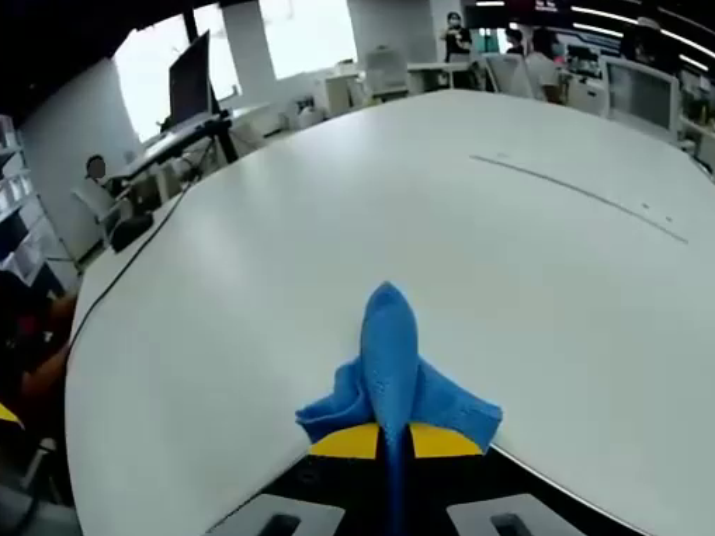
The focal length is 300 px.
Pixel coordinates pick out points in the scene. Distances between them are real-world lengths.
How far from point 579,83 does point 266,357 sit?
8.761 ft

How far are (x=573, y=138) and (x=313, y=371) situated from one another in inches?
22.26

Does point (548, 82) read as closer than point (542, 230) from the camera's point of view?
No

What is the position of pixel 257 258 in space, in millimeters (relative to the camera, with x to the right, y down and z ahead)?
(-91, -9, 262)

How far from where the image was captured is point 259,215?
333mm

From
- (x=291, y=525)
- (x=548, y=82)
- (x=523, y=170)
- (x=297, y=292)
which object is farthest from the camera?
(x=548, y=82)

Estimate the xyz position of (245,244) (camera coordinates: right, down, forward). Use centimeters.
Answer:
(-11.4, -2.5, 28.8)

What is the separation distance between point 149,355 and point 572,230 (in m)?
0.38

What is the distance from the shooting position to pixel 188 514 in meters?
0.10

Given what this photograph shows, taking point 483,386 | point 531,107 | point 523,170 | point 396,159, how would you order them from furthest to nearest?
point 531,107 → point 396,159 → point 523,170 → point 483,386

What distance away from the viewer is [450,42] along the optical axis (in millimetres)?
3262

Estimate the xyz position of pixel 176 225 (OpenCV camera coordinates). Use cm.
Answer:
(-27.8, -7.0, 39.3)

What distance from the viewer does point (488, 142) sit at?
1.305 ft

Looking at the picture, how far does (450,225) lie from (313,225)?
12.8cm

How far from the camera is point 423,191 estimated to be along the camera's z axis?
29.8cm

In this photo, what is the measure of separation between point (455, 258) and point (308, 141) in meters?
0.47

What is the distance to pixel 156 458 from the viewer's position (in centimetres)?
12.8

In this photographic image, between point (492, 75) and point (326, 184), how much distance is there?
1.88 metres

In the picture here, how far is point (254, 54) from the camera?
11.759 ft

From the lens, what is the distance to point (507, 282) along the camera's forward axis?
0.18 metres

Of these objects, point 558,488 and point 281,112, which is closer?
point 558,488

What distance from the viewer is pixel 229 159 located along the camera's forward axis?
80.8 cm

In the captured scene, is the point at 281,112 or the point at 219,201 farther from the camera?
the point at 281,112
